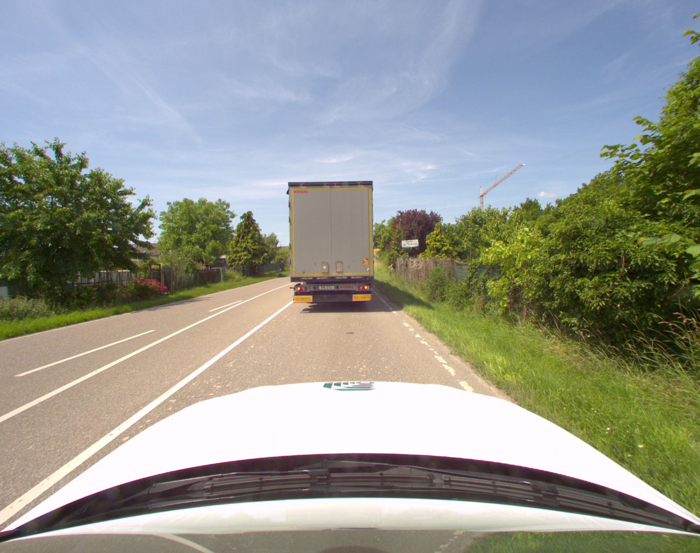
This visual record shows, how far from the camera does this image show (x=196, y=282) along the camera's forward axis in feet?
79.1

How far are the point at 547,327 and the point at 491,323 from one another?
1368 mm

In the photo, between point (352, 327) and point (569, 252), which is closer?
point (569, 252)

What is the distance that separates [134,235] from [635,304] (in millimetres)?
18444

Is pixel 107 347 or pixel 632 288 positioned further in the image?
pixel 107 347

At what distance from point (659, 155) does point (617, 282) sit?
1802 millimetres

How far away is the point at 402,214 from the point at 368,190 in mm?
26872

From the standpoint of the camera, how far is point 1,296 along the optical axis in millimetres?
10193

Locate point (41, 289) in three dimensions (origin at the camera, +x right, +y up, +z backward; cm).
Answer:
(-1149, -46, -1151)

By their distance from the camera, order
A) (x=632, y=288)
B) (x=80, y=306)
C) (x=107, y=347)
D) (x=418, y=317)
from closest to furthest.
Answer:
(x=632, y=288) → (x=107, y=347) → (x=418, y=317) → (x=80, y=306)

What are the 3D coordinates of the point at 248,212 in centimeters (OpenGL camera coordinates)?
(-1183, 740, -3601)

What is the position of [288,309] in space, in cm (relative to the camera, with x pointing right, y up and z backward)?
(-203, -105, -1030)

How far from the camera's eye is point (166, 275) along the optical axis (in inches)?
793

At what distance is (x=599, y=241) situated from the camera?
4169 millimetres

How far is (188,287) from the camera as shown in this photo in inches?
898

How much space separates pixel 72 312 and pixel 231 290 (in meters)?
10.1

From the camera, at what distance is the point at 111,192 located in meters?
13.5

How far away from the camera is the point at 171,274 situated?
2070 cm

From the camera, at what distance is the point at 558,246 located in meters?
4.67

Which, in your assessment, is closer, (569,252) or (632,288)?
(632,288)

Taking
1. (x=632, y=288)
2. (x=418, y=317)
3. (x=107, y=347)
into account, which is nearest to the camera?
(x=632, y=288)

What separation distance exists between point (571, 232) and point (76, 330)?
11382 mm

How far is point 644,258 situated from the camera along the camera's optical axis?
151 inches
